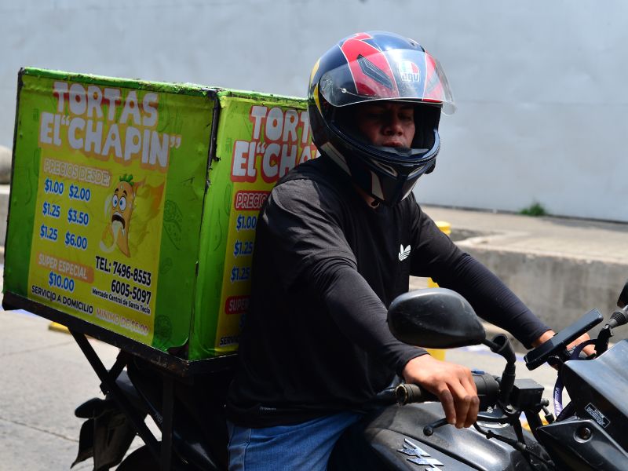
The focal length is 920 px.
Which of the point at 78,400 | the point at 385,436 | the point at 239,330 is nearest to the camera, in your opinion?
the point at 385,436

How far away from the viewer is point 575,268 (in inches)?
313

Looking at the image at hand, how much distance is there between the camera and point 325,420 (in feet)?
8.14

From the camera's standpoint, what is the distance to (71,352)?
7004mm

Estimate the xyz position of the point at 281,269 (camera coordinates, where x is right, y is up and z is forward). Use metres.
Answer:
(-0.08, -0.09, 2.39)

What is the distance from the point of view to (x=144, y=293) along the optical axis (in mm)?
2766

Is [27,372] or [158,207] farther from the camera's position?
[27,372]

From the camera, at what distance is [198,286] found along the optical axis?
259 centimetres

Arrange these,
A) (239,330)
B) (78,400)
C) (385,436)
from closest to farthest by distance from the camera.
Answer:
(385,436) → (239,330) → (78,400)

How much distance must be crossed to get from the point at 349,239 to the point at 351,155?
0.23 m

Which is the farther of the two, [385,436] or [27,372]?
[27,372]

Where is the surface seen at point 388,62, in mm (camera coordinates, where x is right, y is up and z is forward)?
(203, 474, 2531)

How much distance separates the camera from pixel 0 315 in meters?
8.13

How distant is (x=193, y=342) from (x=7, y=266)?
992mm

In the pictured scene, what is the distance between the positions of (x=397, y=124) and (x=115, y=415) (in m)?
1.44

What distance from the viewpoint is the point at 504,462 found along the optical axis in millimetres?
2182

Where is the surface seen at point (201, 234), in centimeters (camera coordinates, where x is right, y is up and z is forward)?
(-31, 0, 257)

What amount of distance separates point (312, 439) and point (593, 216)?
34.4 ft

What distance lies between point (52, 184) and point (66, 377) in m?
3.55

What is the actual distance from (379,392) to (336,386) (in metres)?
0.21

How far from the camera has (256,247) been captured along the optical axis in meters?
2.54

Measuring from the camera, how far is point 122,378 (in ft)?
10.2

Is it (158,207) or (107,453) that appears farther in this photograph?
(107,453)
